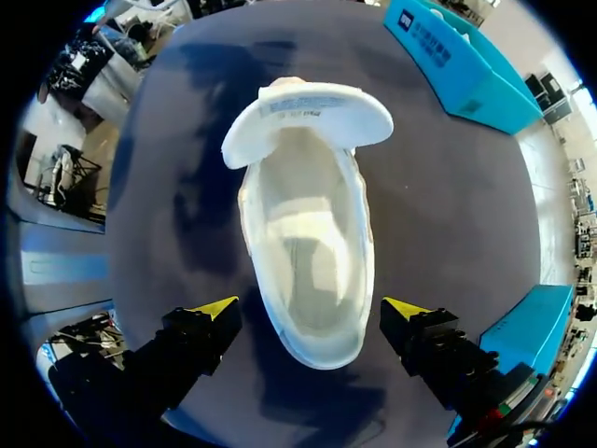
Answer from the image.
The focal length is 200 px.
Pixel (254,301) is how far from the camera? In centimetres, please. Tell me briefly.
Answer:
Measured from the camera, pixel (254,301) is 20.8 centimetres away.
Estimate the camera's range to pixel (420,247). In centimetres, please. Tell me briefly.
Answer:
Pixel (420,247) is at a depth of 22.3 centimetres.
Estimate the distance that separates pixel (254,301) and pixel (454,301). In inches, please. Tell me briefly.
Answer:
The estimated distance from pixel (454,301) to pixel (254,301) is 10.9 inches.
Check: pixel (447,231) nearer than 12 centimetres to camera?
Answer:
No.
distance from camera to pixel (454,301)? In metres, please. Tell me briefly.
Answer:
In this image, the depth of pixel (454,301) is roughly 0.219 metres.
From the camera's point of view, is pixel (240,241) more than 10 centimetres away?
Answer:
Yes.
